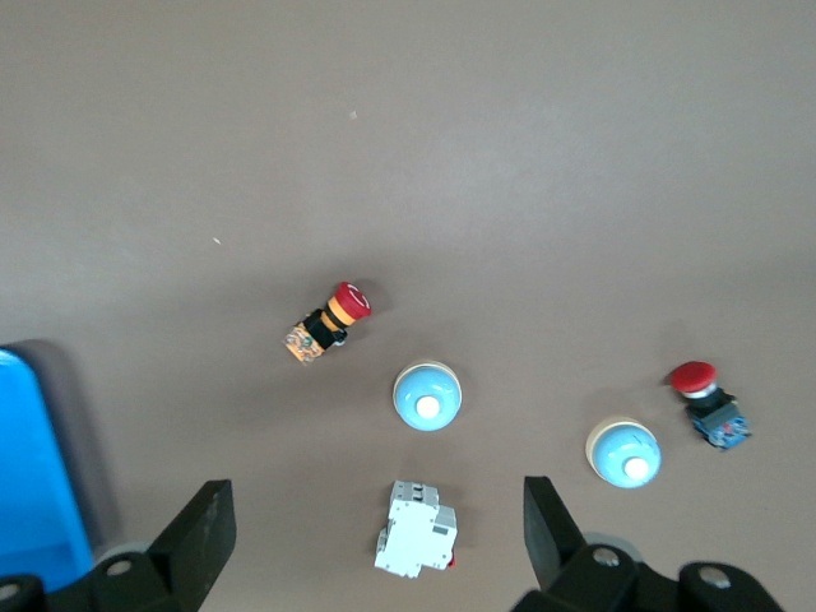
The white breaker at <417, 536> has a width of 6.3 centimeters.
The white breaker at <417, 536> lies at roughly 45.8 centimeters from the camera.
